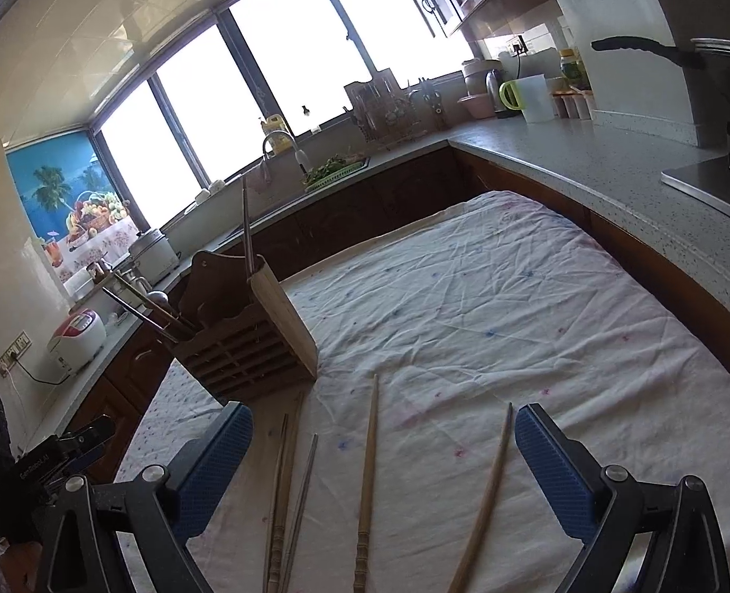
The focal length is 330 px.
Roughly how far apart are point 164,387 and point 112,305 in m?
1.414

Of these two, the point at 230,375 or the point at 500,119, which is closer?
the point at 230,375

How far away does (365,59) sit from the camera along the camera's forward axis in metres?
1.571

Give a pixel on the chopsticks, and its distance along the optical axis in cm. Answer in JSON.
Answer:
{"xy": [367, 499], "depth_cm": 21.2}

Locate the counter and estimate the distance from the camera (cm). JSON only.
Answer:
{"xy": [613, 171], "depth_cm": 34.7}

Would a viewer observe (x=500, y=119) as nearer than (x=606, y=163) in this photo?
No

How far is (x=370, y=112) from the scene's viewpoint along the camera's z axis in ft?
4.685

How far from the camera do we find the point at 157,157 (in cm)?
187.1

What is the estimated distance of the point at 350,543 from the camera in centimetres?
18.5

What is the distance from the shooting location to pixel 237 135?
6.042 feet

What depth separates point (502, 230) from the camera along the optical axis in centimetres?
45.2

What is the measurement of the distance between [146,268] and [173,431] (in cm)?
165.6

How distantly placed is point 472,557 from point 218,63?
2.455 m

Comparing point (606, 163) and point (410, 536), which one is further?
point (606, 163)

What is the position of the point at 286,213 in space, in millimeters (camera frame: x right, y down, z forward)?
(-337, -355, 1333)

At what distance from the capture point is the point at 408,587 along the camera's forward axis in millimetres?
141

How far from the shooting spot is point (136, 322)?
1139 mm

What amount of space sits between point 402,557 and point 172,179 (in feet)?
8.271

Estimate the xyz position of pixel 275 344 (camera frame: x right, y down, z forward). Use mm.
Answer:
(-97, 51, 340)
